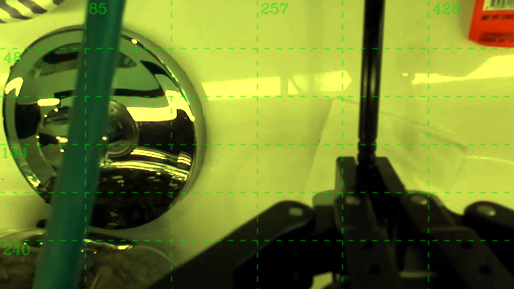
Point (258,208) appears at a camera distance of 10.3 inches.
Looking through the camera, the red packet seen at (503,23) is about 7.6 inches away.
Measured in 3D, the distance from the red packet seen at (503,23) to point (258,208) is 6.9 inches.
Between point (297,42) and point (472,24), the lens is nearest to point (472,24).
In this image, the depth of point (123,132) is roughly 10.0 inches.
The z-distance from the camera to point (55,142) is 10.2 inches.
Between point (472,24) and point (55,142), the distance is 9.9 inches.
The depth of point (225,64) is 9.5 inches.
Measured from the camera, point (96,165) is 3.9 inches away.
